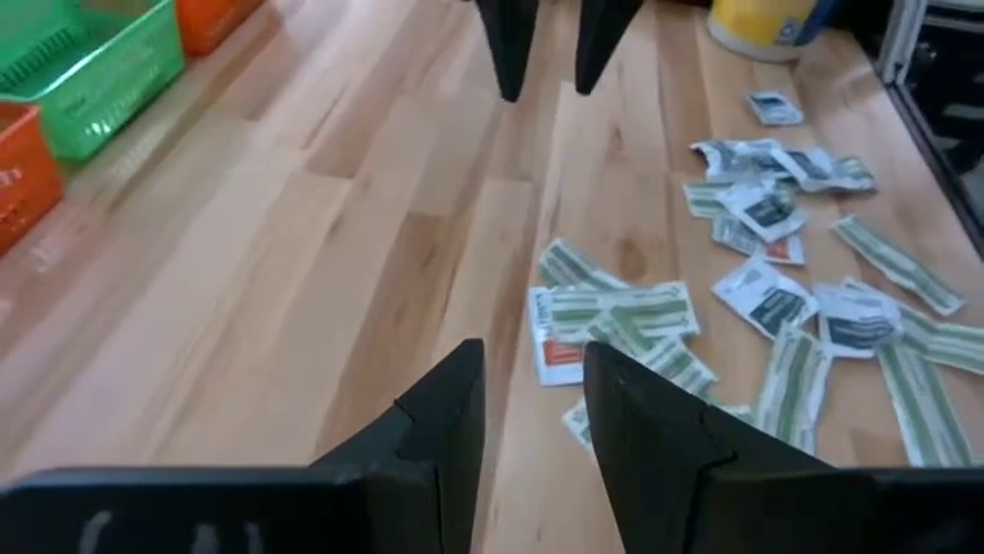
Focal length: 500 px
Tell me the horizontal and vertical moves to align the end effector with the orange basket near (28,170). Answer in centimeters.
left: 28.2 and up: 1.8
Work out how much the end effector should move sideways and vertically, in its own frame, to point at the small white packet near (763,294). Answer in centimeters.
right: 15.7 and down: 5.8
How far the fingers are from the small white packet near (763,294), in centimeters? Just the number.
25.5
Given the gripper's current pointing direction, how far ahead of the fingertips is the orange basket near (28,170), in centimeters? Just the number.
19.4
